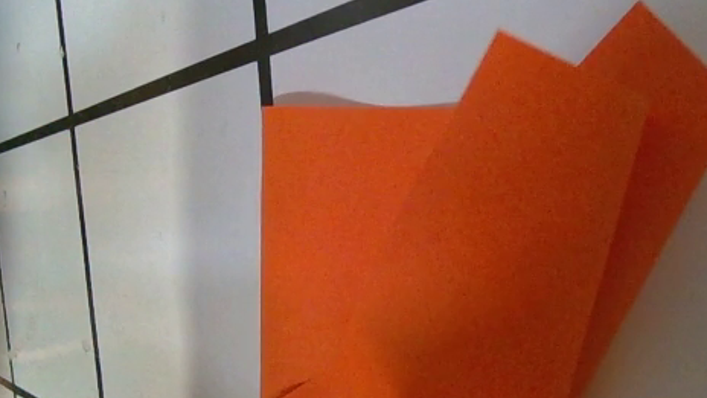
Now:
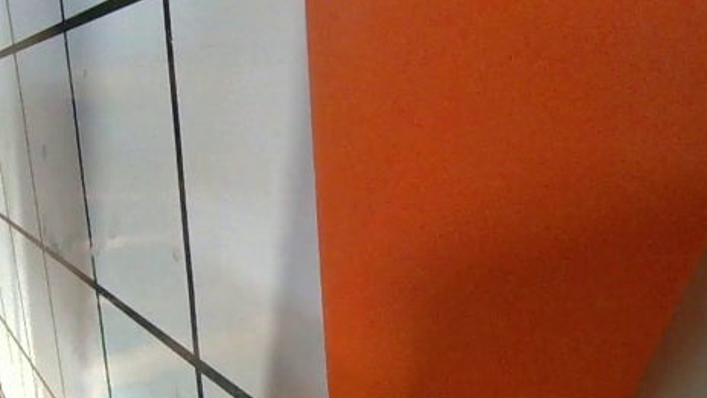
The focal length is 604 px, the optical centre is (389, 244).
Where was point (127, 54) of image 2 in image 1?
[42, 177]
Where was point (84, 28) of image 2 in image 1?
[4, 155]
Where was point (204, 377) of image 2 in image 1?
out of view
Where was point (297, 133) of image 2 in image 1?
[175, 236]
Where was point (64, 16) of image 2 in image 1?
out of view
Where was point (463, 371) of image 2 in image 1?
out of view
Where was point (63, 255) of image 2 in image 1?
out of view
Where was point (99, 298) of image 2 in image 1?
out of view
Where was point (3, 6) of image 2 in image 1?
out of view
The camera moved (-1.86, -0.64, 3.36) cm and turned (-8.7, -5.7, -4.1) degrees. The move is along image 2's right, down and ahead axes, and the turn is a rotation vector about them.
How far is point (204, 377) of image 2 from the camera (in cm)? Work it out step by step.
In image 1: out of view, so can't triangulate
Depth ≈ 16.6 cm
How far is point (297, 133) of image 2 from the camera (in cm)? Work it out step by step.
In image 1: (175, 236)
Lens distortion: small
Without the rotation = (175, 236) rotated by (8.7, 5.7, 4.1) degrees = (242, 132)
Disparity in x = 242 - 297 = -55 px
Pixels from centre = 242 - 389 = -147 px
Depth = (focal length * move right - pixels from centre * move ahead) / disparity = (604 * (-1.86) - (-147) * 3.36) / (-55) = (-1123.44 - (-493.92)) / (-55) = -629.52 / (-55) = 11.4 cm
